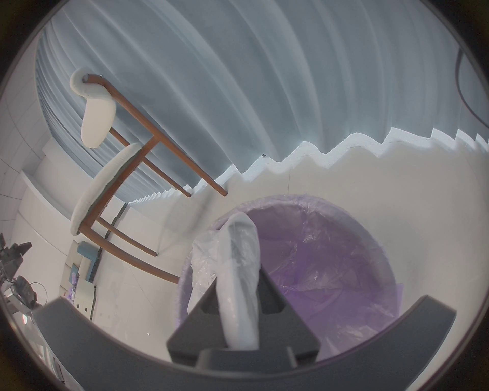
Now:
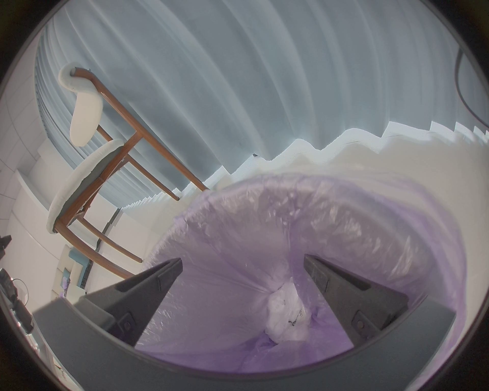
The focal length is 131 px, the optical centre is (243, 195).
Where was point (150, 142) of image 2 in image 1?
[166, 144]
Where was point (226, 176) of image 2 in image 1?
[236, 174]
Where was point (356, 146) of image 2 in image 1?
[359, 150]
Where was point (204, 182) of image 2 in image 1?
[216, 179]
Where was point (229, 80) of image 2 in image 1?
[243, 88]
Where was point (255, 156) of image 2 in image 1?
[264, 156]
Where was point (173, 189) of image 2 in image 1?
[184, 186]
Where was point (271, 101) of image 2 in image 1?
[281, 107]
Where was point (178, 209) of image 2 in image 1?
[190, 206]
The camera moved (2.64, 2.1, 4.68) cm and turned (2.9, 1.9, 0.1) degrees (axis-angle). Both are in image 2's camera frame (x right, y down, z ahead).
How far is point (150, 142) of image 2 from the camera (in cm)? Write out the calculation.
In image 1: (166, 144)
Lens distortion: too large to triangulate
Depth by eye ≈ 38.0 cm
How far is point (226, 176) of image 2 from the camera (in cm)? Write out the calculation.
In image 1: (236, 174)
Lens distortion: small
With the camera's turn undone = (236, 174) rotated by (-2.9, -1.9, -0.1) degrees = (232, 181)
Parallax in x = 232 - 226 = 6 px, too small to triangulate
Depth by eye ≈ 64.5 cm
